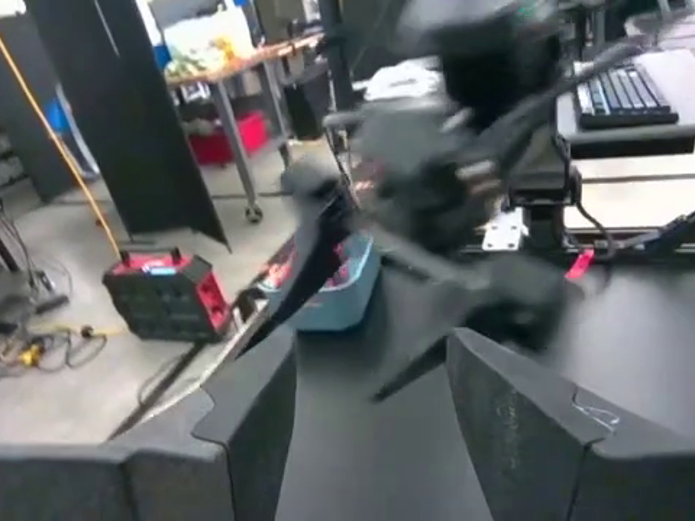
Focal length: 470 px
Distance to the surface at 19,207 exceeds distance to the surface at 404,424 by how much?
1. 410cm
2. 222cm
1
Distance to the surface at 20,48 exceeds distance to the surface at 110,395 by how much?
1. 426cm
2. 289cm
3. 133cm
4. 196cm
3
Distance to the surface at 257,58 exceeds distance to the surface at 519,70 by how much?
1. 280cm
2. 607cm
3. 129cm
4. 1316cm
1
How far away from the viewer does the surface at 200,269 sit?
1. 200cm
2. 69cm
3. 140cm
4. 98cm
1
I'd like to know the distance between the surface at 519,70 and the surface at 404,424.
1. 22cm
2. 60cm
3. 36cm
3
What is the direct line distance between the surface at 200,269 and the surface at 257,58?
1. 171cm
2. 359cm
3. 754cm
4. 81cm
1
